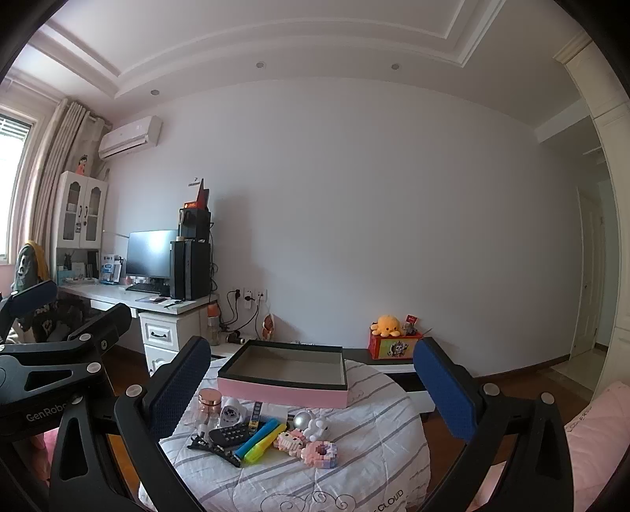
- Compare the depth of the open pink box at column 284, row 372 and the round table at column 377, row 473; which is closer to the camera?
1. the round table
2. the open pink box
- 1
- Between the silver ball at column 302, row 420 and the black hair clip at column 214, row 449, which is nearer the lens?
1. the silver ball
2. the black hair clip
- 2
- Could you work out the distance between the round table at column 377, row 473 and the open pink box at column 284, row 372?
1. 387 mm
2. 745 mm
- 1
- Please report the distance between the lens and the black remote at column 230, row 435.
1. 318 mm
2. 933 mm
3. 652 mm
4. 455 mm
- 1
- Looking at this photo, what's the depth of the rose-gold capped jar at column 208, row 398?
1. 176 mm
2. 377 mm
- 2
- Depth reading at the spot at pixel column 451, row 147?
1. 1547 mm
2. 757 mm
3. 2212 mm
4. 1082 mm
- 1
